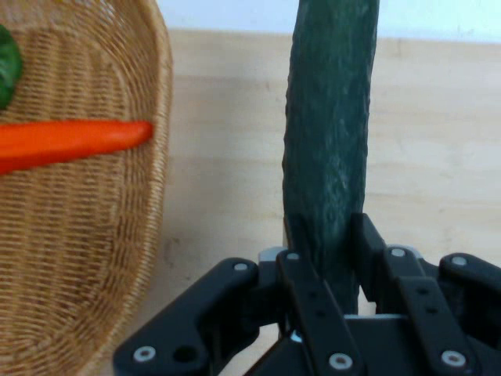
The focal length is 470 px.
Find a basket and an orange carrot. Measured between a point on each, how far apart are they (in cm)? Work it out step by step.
Basket: pixel (86, 258), depth ~ 35.9 cm
Orange carrot: pixel (71, 142), depth ~ 35.8 cm
Difference across the image ~ 8.8 cm
Depth difference = 35.9 - 35.8 = 0.1 cm
Distance = sqrt(difference across the image**2 + depth difference**2) = sqrt(8.8**2 + 0.1**2) = 8.8 cm
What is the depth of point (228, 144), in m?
0.391
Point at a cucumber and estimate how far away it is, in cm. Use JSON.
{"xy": [328, 141], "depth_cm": 17.8}
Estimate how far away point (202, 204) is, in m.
0.377
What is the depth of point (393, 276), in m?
0.133
